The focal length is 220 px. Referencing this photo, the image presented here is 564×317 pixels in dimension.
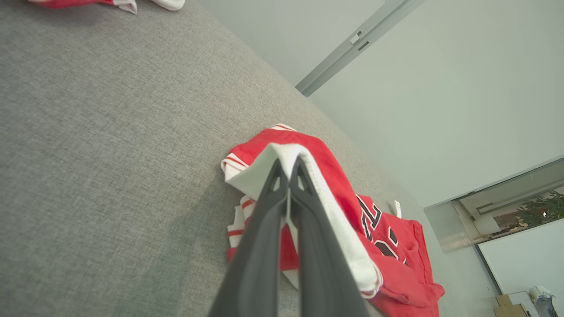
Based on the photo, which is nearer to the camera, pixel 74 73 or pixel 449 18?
pixel 74 73

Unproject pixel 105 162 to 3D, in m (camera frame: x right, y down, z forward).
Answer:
(-0.111, 0.007, 0.133)

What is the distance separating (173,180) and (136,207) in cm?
3.0

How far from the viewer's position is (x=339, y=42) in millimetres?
641

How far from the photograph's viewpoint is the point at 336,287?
55 mm

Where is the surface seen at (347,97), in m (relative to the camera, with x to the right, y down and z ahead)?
(0.238, -0.197, 0.777)

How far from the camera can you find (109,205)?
0.125 meters

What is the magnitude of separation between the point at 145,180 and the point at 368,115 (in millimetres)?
815

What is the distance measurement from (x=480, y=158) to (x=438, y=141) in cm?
24.1

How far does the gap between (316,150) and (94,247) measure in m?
0.179

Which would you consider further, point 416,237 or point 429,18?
point 429,18

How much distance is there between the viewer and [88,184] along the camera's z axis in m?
0.122

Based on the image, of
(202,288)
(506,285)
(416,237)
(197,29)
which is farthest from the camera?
(506,285)

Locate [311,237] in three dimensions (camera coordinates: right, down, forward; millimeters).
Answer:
(10, 27, 68)

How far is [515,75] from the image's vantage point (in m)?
0.664

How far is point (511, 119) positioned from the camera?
0.777 metres

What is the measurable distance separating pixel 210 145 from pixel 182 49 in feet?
0.401

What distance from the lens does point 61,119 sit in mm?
127

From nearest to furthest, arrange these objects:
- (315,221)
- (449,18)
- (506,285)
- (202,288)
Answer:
(315,221)
(202,288)
(449,18)
(506,285)

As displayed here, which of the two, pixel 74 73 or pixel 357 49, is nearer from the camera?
pixel 74 73

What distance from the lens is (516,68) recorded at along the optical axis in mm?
649

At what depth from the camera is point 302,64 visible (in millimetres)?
695
